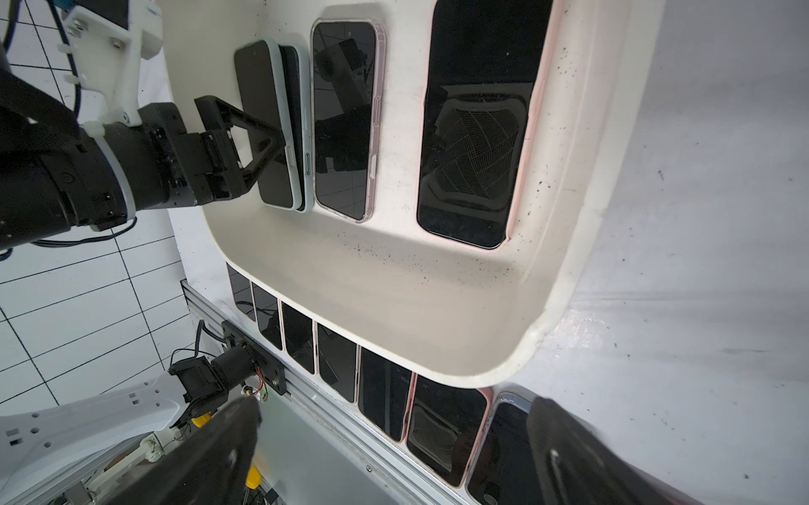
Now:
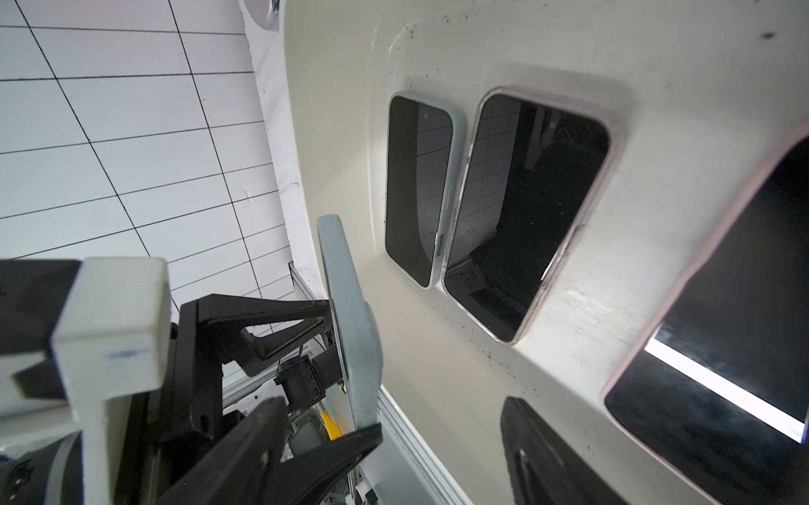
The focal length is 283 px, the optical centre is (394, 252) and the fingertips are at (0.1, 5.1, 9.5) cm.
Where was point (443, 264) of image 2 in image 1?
[313, 182]
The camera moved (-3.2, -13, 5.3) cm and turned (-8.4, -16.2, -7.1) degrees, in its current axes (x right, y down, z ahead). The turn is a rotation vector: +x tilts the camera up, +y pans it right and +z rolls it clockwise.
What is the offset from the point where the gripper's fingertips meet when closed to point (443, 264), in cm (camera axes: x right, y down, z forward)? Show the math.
Match in image 1: (313, 182)
Lens distortion: small
Without the rotation = (313, 182) rotated by (8.4, 16.2, 7.1) degrees = (405, 134)
Disparity in y = 134 - 264 = -130 px
Pixels from centre = 134 - 252 = -118 px
Depth = (focal length * move down - pixels from centre * move ahead) / disparity = (283 * (-13) - (-118) * 5.3) / (-130) = (-3679 - (-625.4)) / (-130) = -3053.6 / (-130) = 23.5 cm
Right of the camera = (x - centre x) * depth / focal length = (443 - 394) * 23.5 / 283 = 4.1 cm
Down from the camera = (y - centre y) * depth / focal length = (264 - 252) * 23.5 / 283 = 1.0 cm
Offset = (right, down, depth) - fingertips = (4.1, 1.0, 23.5) - (0.1, 5.1, 9.5) = (4.0, -4.1, 14.0) cm
Is that point where the fingertips would close? no
